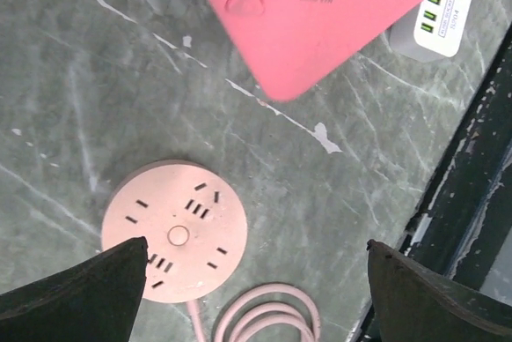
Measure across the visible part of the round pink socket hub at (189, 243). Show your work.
Actual size ≈ 10.2 cm
Opposite edges: (131, 174), (222, 283)
Size in pixels = sqrt((222 - 131)^2 + (283 - 174)^2) = 142 px
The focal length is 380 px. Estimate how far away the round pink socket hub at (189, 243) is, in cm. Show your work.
Distance = focal length * actual size / size in pixels = 380 * 10.2 / 142 = 27.3 cm
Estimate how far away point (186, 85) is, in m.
0.276
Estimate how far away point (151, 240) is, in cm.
26.0
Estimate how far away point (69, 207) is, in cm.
26.4
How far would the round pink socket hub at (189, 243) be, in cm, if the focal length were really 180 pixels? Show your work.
Distance = focal length * actual size / size in pixels = 180 * 10.2 / 142 = 12.9 cm
